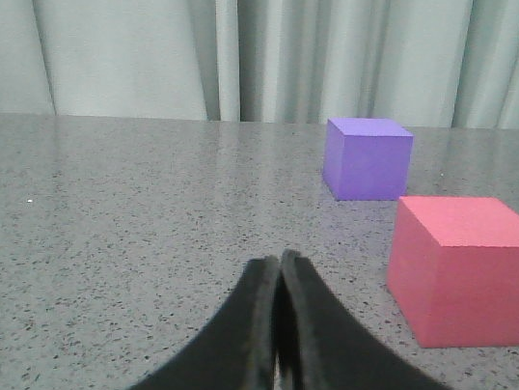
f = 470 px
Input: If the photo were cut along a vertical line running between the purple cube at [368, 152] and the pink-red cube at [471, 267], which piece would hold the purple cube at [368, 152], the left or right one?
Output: left
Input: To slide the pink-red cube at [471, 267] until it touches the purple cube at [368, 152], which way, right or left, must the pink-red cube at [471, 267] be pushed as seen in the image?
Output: left
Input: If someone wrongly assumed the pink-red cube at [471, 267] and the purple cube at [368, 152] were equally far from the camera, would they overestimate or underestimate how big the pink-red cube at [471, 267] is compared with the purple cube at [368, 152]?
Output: overestimate
